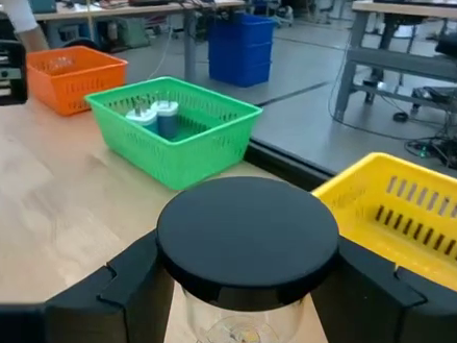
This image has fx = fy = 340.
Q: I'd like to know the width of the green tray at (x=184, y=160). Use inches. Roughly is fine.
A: 7 inches.
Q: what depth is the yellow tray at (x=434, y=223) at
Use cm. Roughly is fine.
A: 23 centimetres.
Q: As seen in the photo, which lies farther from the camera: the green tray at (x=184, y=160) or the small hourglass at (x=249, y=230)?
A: The green tray.
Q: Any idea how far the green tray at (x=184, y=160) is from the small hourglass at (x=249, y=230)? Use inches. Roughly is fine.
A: 8 inches.
